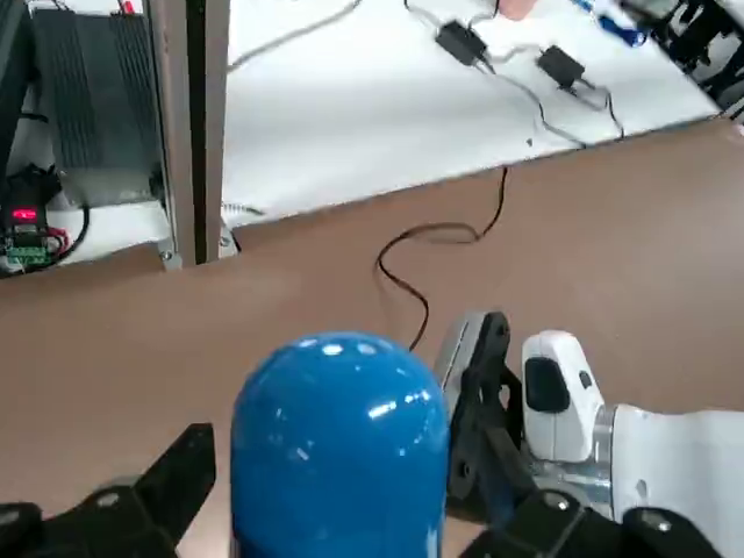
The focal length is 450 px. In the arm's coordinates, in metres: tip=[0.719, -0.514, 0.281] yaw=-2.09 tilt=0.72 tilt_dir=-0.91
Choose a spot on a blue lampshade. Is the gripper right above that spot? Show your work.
Blue lampshade: pixel (338, 455)
Where the gripper would land: (350, 431)
Gap right in the picture ≈ -0.014 m
Gap up in the picture ≈ -0.015 m
Picture right, in the arm's axes = (cos(yaw), sin(yaw)) = (cos(-2.09), sin(-2.09)) = (-0.496, -0.868)
Picture up, in the arm's axes = (-sin(yaw), cos(yaw)) = (0.868, -0.496)
Move = gap right * picture right + gap up * picture up = -0.014 * (-0.496, -0.868) + (-0.015) * (0.868, -0.496) = (-0.006, 0.020) m
New position = tip + move = (0.719, -0.514) + (-0.006, 0.020) = (0.713, -0.494) m
Distance to move = sqrt((-0.006)^2 + 0.020^2) = 0.021 m
Lined up (within 0.02 m)? 0.021 >= 0.02, so no
